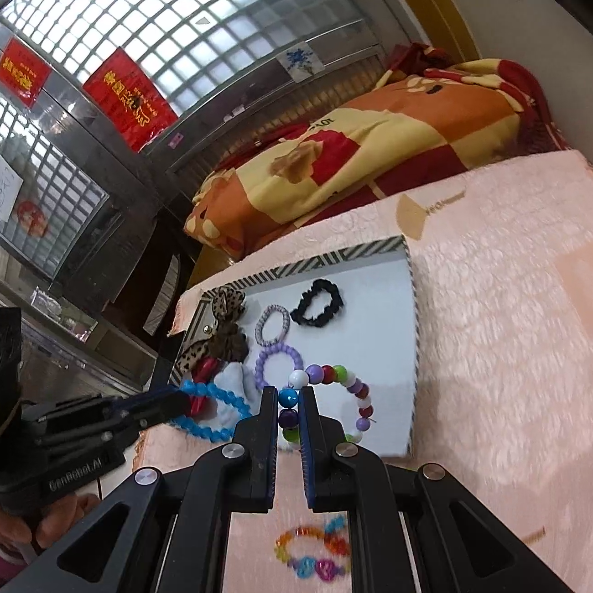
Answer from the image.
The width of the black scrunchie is 6.3 cm.
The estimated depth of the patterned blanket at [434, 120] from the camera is 24.4 cm.
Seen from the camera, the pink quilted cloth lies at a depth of 19.1 cm.
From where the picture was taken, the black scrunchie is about 33.7 cm away.
